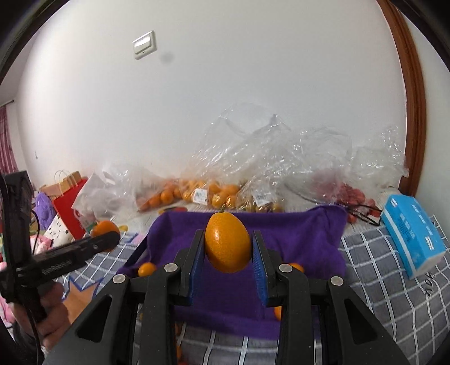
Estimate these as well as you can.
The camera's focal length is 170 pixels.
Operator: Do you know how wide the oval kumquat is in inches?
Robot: 1.2 inches.
